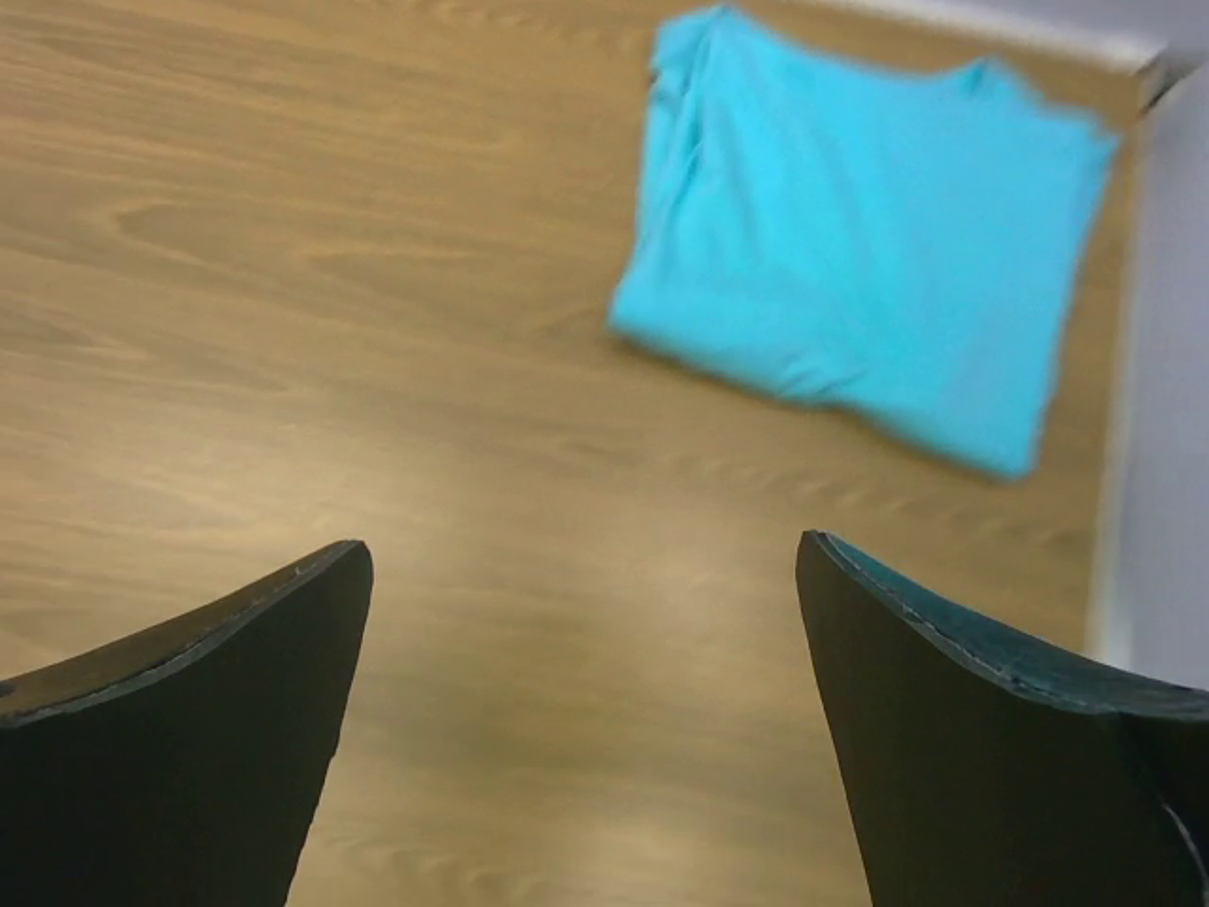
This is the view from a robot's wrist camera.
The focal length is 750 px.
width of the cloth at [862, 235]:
238 mm
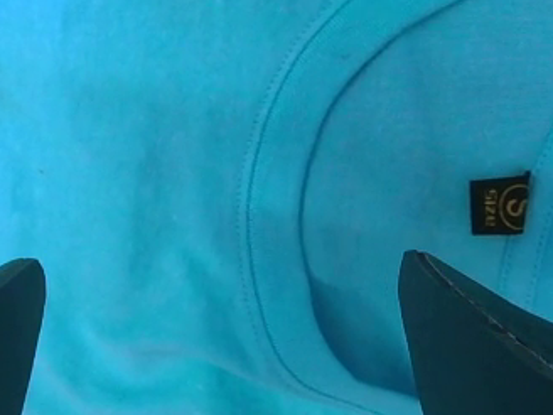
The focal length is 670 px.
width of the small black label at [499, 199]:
15 mm
